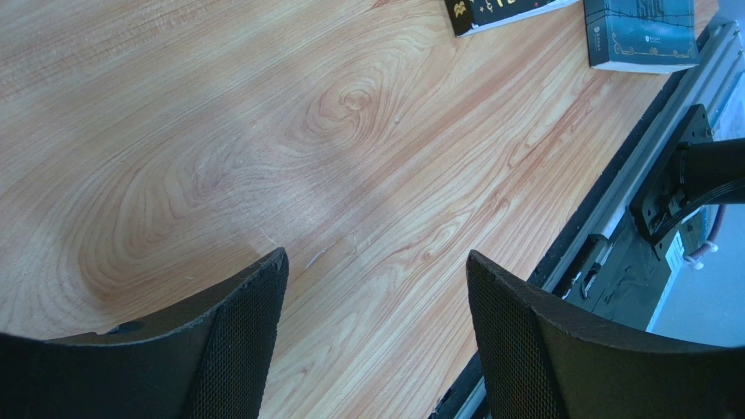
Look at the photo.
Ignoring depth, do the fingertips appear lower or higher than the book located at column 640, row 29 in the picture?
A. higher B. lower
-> B.
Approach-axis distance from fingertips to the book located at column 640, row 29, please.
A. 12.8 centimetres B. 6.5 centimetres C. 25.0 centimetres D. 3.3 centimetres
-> C.
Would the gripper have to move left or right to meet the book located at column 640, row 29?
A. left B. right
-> B.
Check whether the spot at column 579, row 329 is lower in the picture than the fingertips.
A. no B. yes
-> B.
